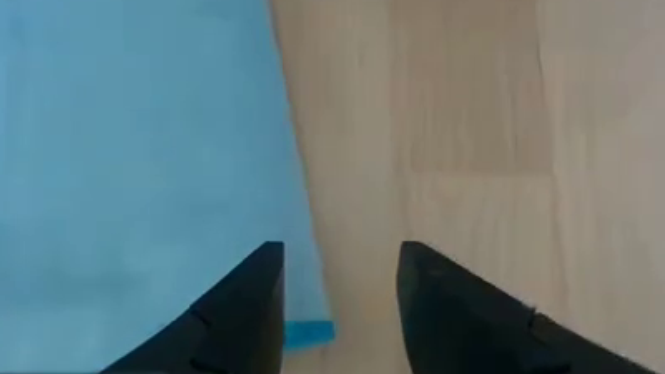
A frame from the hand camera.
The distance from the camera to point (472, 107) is 163 millimeters.
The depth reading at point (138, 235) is 154 millimeters.
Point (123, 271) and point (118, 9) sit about 86 millimeters from each other.
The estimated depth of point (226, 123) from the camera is 162 millimeters.
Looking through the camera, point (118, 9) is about 170 millimeters away.
